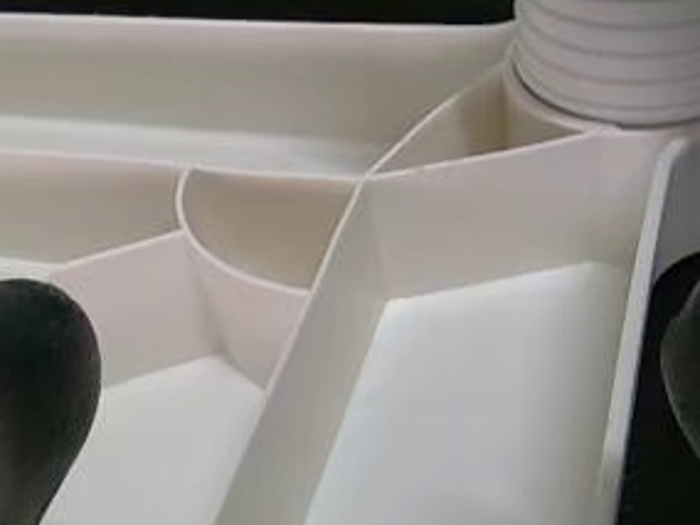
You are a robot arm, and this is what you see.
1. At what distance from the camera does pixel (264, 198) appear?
8.4 inches
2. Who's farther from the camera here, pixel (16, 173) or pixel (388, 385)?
pixel (16, 173)
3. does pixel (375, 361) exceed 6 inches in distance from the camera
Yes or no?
yes
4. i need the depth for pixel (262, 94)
10.3 inches
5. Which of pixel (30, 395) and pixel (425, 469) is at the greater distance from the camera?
pixel (425, 469)
